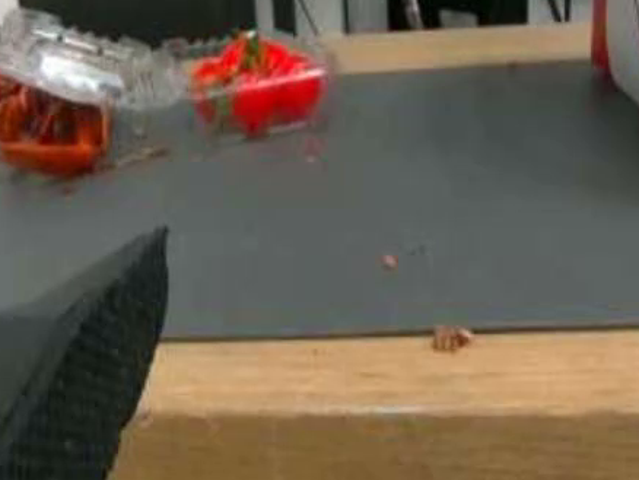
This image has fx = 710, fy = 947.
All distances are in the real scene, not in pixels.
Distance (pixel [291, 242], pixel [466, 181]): 9 cm
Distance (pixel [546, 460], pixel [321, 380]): 6 cm
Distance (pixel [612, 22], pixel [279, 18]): 116 cm
